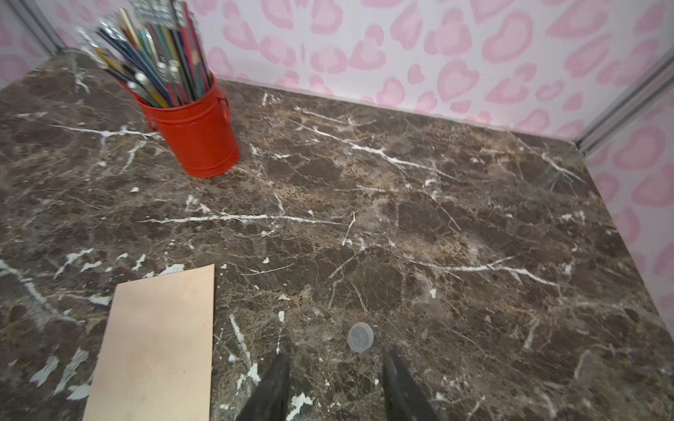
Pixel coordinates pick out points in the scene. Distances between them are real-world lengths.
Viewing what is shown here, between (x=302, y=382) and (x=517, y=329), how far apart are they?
257mm

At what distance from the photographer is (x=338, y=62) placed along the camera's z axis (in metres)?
0.471

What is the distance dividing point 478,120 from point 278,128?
41.4 cm

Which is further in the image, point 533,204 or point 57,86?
point 57,86

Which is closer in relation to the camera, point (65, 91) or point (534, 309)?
point (534, 309)

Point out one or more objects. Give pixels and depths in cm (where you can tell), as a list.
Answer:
- marble table (401, 218): 35.2 cm
- clear cap (360, 337)

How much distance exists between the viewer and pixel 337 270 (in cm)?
30.5

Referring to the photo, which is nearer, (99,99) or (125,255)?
(125,255)

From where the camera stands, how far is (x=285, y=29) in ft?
1.457

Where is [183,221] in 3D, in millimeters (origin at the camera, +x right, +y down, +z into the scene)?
(-211, 13, 328)

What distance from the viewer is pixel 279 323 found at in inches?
10.61

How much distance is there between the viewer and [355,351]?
0.853 ft

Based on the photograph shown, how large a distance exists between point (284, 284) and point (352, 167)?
0.207 metres

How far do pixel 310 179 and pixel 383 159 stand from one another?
133 mm

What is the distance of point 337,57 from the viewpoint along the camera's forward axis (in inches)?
18.28

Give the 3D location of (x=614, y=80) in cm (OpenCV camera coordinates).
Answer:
(47.7, -21.0, 40.4)

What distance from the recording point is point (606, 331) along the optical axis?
0.943 ft

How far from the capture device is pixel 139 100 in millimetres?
278
